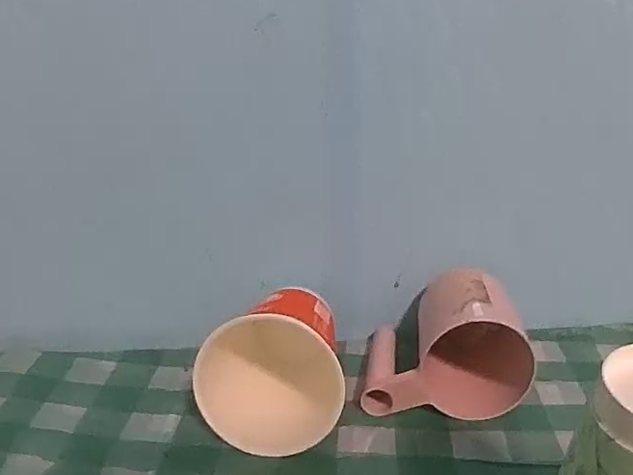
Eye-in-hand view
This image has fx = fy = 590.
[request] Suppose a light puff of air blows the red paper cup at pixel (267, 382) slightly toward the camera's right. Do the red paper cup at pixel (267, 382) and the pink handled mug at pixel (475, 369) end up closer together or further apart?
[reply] closer together
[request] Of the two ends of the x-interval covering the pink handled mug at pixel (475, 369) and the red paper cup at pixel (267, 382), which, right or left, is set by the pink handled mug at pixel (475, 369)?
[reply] right
